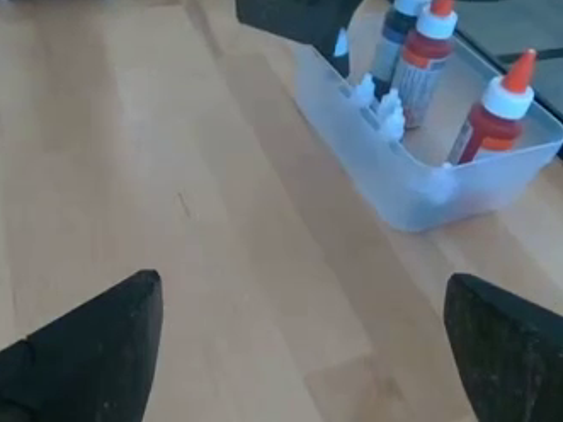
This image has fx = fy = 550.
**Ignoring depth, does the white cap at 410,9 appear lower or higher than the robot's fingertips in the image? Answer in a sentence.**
In the image, the white cap at 410,9 appears higher than the robot's fingertips.

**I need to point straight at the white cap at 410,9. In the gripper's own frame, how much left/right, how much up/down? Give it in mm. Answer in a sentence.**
To center the white cap at 410,9 on the tool axis, the gripper moves 114 mm right and 55 mm up.

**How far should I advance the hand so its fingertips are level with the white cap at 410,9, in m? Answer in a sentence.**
In the pointing direction, the distance still to close between the jaws and the white cap at 410,9 is 0.365 m.

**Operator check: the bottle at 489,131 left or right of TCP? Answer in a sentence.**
In this image, the bottle at 489,131 sits on the gripper's right.

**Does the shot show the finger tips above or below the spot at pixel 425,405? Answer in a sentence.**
In the shot, the finger tips are above the spot at pixel 425,405.

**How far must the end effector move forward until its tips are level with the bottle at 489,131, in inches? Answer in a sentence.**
In the gripper's forward direction, the gap from the tips to the bottle at 489,131 measures 10.2 in.

